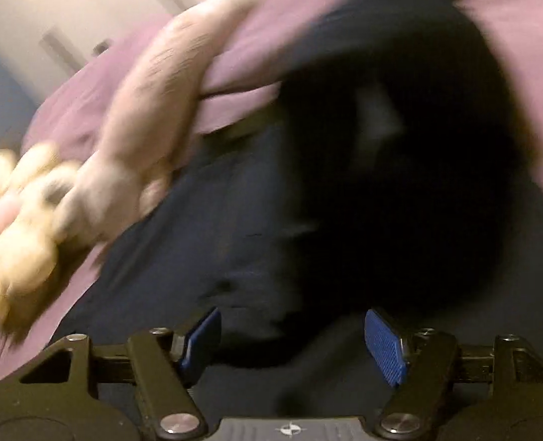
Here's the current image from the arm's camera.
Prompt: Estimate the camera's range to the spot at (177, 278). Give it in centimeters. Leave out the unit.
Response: 39.6

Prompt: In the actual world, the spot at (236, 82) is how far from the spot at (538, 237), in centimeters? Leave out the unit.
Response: 53.1

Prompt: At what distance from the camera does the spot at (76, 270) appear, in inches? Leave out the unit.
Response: 32.7

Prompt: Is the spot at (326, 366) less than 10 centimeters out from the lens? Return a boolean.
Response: False

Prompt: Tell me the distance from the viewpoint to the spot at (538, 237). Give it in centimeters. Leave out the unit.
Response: 15.1

